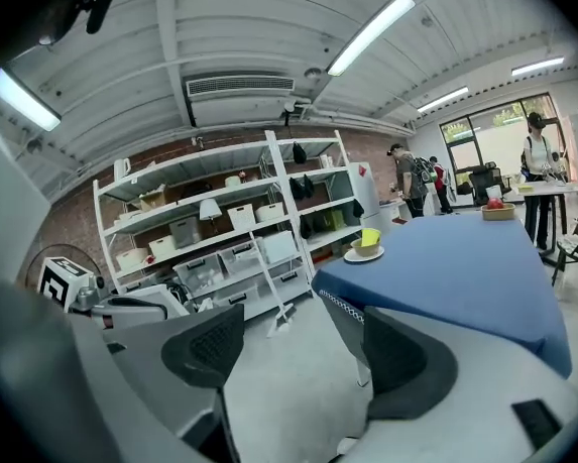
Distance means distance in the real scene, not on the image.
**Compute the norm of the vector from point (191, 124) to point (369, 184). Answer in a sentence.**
It's about 2.80 m.

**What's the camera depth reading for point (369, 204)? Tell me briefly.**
Roughly 2.11 m from the viewpoint.

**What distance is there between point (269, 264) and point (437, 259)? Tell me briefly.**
Estimated: 1.33 m.

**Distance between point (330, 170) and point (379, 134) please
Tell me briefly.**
Roughly 2.94 m.

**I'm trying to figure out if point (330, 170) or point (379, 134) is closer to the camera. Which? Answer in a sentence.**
The closer one is point (330, 170).

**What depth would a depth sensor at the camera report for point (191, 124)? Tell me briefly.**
Looks like 1.73 m.

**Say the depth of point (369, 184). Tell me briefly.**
Roughly 2.12 m from the viewpoint.

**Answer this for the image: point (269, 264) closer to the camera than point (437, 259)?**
no

